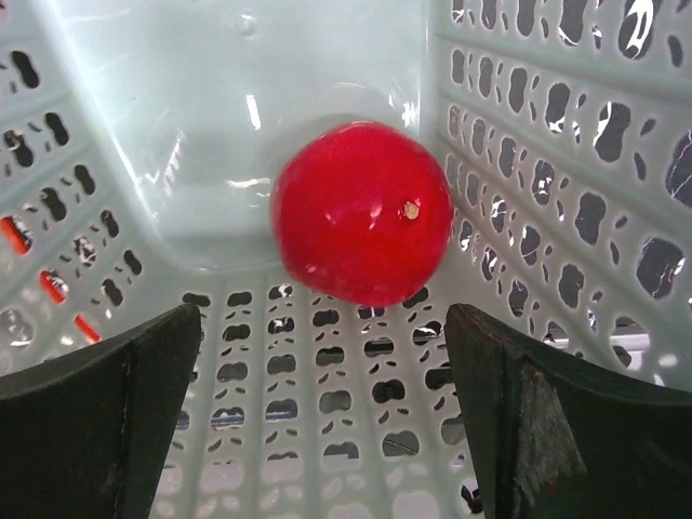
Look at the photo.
basket visible? yes
what is distance of the red fruit to the camera
Answer in cm. Number only. 15.2
